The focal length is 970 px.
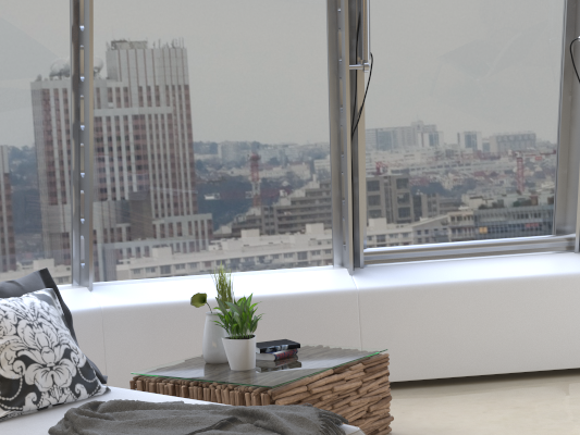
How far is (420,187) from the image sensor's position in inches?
246

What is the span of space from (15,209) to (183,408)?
2760 mm

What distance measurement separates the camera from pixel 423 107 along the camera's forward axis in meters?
6.10

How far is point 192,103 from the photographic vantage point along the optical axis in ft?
19.4

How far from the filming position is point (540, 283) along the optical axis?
595cm

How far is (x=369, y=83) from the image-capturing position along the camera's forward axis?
6013 millimetres

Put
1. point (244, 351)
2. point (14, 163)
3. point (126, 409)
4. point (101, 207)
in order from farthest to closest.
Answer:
point (101, 207) → point (14, 163) → point (244, 351) → point (126, 409)

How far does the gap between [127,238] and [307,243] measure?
1162 mm

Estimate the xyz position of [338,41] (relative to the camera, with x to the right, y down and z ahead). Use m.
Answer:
(0.29, -1.06, 5.83)

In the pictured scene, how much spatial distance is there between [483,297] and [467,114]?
1.15 metres

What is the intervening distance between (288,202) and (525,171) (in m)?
1.53

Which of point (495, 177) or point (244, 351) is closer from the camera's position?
point (244, 351)

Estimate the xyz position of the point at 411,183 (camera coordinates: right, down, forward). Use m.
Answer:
(0.78, -0.22, 6.24)

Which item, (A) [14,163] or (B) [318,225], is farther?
(B) [318,225]

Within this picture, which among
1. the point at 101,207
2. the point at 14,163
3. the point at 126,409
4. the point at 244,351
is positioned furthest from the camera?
the point at 101,207

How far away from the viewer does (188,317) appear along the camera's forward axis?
5757 millimetres

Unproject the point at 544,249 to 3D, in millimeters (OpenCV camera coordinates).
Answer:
(1627, 206, 6302)

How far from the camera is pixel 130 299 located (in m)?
5.80

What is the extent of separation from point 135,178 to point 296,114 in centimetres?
109

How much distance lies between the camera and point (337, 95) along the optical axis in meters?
5.97

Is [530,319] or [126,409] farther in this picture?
[530,319]

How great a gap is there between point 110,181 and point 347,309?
1679mm

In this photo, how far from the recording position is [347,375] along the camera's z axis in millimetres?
4580
